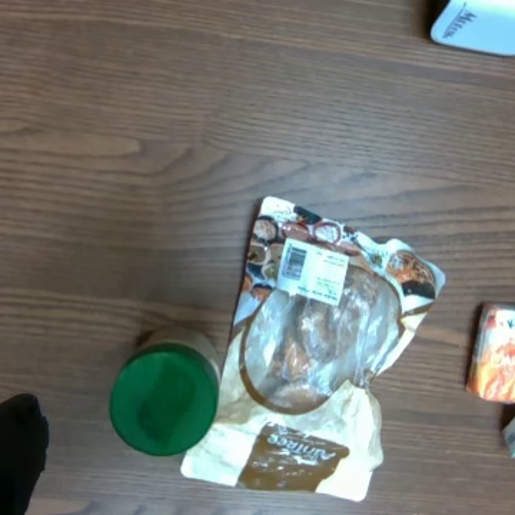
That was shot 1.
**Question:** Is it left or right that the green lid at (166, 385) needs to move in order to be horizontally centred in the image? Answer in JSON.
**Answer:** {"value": "right"}

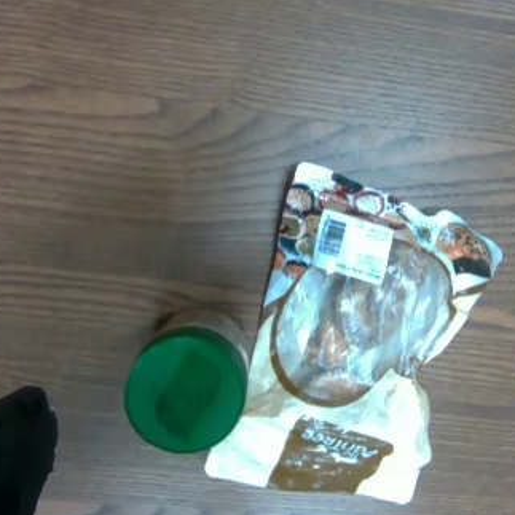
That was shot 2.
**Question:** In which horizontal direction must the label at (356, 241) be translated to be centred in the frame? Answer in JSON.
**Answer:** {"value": "left"}

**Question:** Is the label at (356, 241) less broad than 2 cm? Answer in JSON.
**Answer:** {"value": false}

